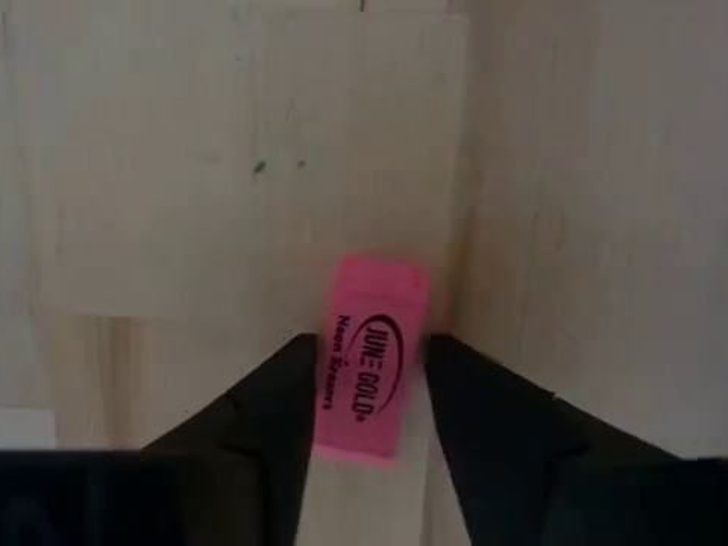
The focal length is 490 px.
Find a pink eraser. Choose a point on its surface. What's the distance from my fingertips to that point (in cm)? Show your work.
Where the fingertips would meet: pixel (382, 363), depth ≈ 11.0 cm
Pink eraser: pixel (379, 301), depth ≈ 9.8 cm
Forward = object depth − fingertip depth = 9.8 − 11.0 = -1.2 cm
Right of the fingertips ≈ -0.2 cm
Down from the fingertips ≈ -1.4 cm
Total distance = √(forward² + right² + down²) = √((-1.2)² + (-0.2)² + (-1.4)²) = 1.9 cm
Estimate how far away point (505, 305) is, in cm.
10.3
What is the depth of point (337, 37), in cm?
9.2
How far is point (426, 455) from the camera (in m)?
0.113
